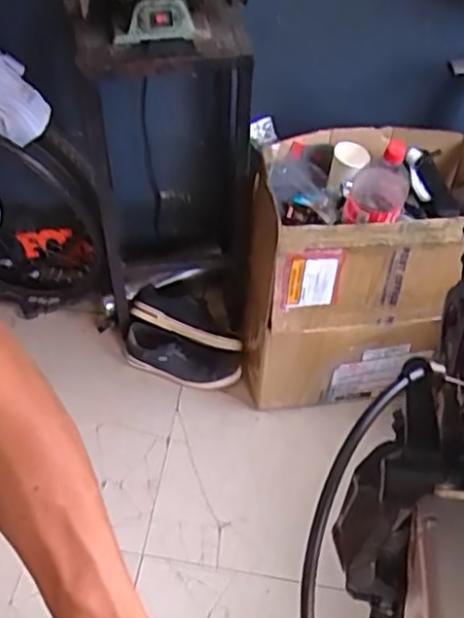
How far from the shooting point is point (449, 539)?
0.192 meters

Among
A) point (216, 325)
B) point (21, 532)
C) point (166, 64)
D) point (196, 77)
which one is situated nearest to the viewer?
point (21, 532)

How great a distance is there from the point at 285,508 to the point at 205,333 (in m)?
0.405

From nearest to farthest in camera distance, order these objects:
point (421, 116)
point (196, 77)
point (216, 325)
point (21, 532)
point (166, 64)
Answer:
point (21, 532), point (166, 64), point (196, 77), point (421, 116), point (216, 325)

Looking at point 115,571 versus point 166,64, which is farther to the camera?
point 166,64

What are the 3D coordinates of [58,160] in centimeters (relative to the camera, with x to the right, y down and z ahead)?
(-35.8, -30.7, 134.4)

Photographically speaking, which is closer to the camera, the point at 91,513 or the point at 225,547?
the point at 91,513

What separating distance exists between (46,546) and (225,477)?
0.960m

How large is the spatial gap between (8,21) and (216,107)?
1.693 ft

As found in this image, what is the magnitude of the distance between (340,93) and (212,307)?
541 mm

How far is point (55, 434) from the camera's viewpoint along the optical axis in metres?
0.416

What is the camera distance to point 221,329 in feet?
5.052

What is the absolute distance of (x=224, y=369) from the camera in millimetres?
1425

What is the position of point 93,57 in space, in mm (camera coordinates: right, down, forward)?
(-221, -400, 1049)

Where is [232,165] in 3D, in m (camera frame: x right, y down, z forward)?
(0.001, -0.280, 1.301)

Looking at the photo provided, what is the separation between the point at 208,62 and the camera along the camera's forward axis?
1.111m

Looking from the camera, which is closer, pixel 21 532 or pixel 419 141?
pixel 21 532

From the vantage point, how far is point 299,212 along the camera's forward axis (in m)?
1.213

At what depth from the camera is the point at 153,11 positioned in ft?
3.477

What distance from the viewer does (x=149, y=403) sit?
1.420 metres

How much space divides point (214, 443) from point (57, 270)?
598 mm

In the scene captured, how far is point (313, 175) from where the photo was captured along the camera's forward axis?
120.6 cm

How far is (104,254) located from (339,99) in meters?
0.588
